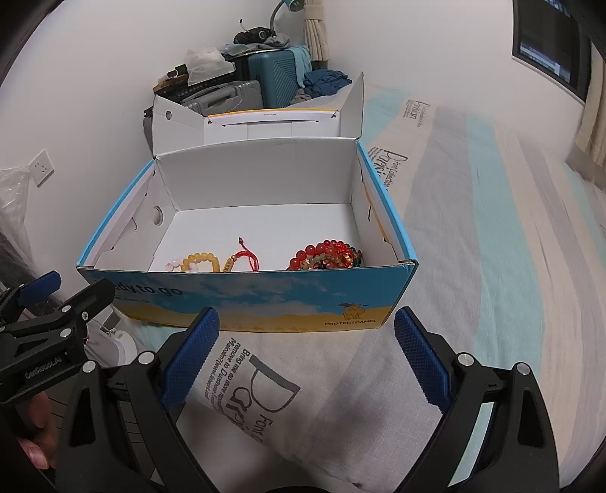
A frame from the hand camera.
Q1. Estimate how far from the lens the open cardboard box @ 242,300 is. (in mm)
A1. 185 mm

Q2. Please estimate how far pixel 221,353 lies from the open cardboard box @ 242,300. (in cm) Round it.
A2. 10 cm

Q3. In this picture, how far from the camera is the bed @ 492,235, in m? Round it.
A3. 0.34 m

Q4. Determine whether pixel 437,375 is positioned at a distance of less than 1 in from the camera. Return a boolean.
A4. false

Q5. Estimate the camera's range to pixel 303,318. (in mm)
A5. 214 mm

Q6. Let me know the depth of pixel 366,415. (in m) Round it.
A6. 0.19 m

